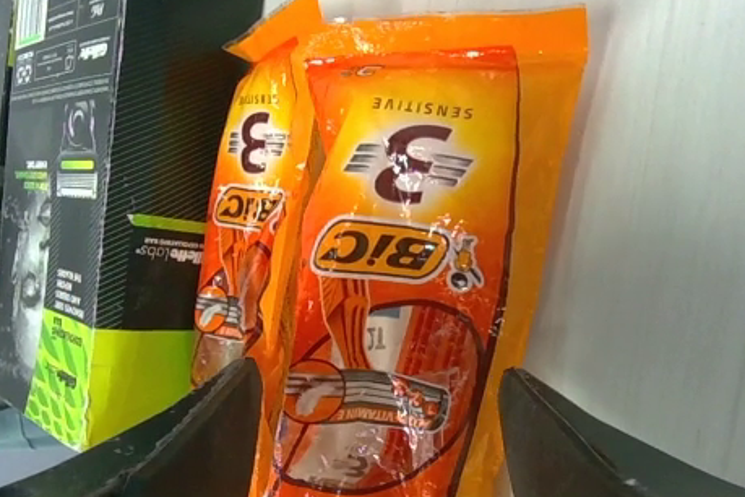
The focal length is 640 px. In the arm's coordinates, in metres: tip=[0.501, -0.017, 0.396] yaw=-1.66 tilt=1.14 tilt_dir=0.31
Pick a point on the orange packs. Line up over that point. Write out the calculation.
Orange packs: at (398, 317)
Going straight down, the gripper lands at: (393, 373)
Error right in the image: about 0.003 m
Error up in the image: about 0.013 m
Image right, in the arm's axes = (cos(yaw), sin(yaw)) = (cos(-1.66), sin(-1.66)) = (-0.089, -0.996)
Image up, in the arm's axes = (-sin(yaw), cos(yaw)) = (0.996, -0.089)
Move = error right * image right + error up * image up = 0.003 * (-0.089, -0.996) + 0.013 * (0.996, -0.089) = (0.013, -0.004) m
New position = tip + move = (0.501, -0.017) + (0.013, -0.004) = (0.514, -0.021) m
Length of the move = sqrt(0.013^2 + (-0.004)^2) = 0.014 m
Lined up before the move (within 0.02 m)? 0.014 < 0.02, so yes
